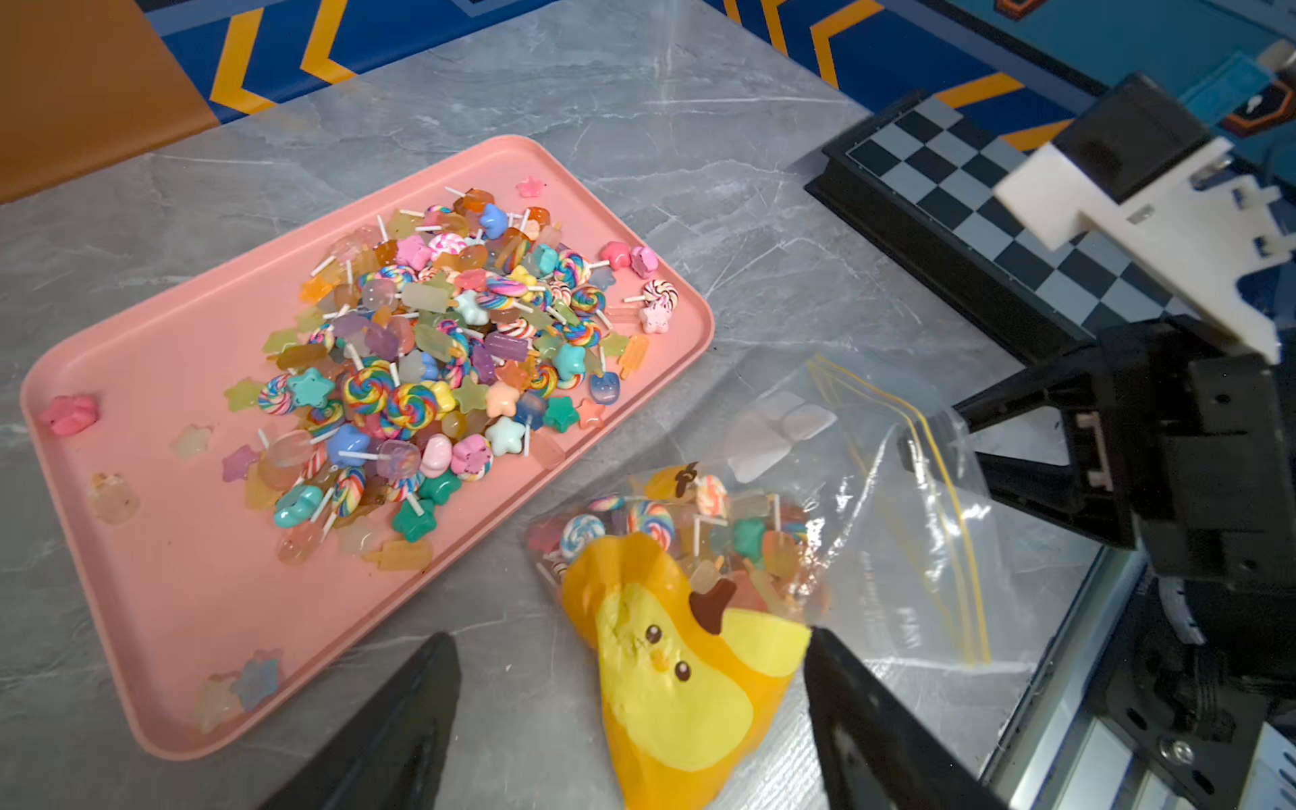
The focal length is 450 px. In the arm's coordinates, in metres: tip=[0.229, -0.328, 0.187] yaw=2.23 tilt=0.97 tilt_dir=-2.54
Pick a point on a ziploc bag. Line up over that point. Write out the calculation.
Ziploc bag: at (668, 603)
Spot straight below the gripper: (611, 660)
Error right in the picture ≈ 0.025 m
Error up in the picture ≈ 0.022 m
Picture right, in the arm's axes = (cos(yaw), sin(yaw)) = (cos(2.23), sin(2.23)) = (-0.612, 0.790)
Picture up, in the arm's axes = (-sin(yaw), cos(yaw)) = (-0.790, -0.612)
Move = error right × picture right + error up × picture up = 0.025 × (-0.612, 0.790) + 0.022 × (-0.790, -0.612) = (-0.033, 0.006) m
New position = tip + move = (0.229, -0.328) + (-0.033, 0.006) = (0.196, -0.322) m
Length of the move = √((-0.033)² + 0.006²) = 0.034 m
Already lined up (within 0.02 m)? 0.034 ≥ 0.02, so no
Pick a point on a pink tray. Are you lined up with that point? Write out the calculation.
Pink tray: at (196, 597)
Spot straight below the gripper: (611, 660)
Error right in the picture ≈ -0.216 m
Error up in the picture ≈ 0.028 m
Picture right, in the arm's axes = (cos(yaw), sin(yaw)) = (cos(2.23), sin(2.23)) = (-0.612, 0.790)
Picture up, in the arm's axes = (-sin(yaw), cos(yaw)) = (-0.790, -0.612)
Move = error right × picture right + error up × picture up = -0.216 × (-0.612, 0.790) + 0.028 × (-0.790, -0.612) = (0.110, -0.188) m
New position = tip + move = (0.229, -0.328) + (0.110, -0.188) = (0.339, -0.516) m
Length of the move = √(0.110² + (-0.188)²) = 0.218 m
Lined up (within 0.02 m)? 0.218 ≥ 0.02, so no
